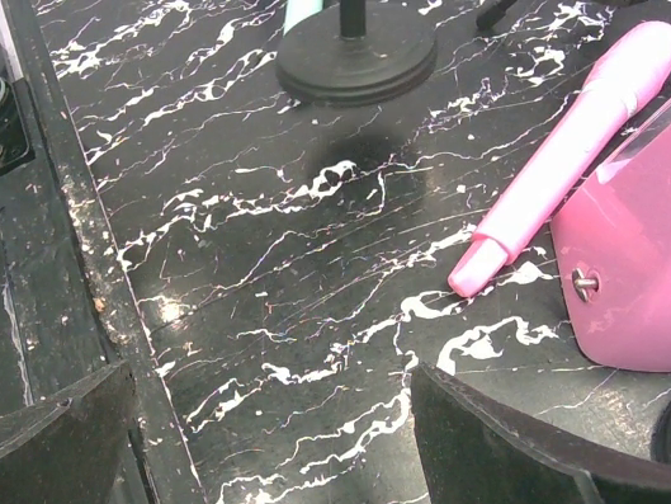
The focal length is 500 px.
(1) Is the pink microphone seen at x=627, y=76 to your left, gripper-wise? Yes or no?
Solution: No
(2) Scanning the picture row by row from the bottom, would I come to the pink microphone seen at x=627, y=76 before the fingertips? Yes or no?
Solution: No
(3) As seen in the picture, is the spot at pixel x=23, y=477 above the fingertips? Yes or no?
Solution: No
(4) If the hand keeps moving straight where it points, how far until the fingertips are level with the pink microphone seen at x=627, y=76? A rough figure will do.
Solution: 25 centimeters
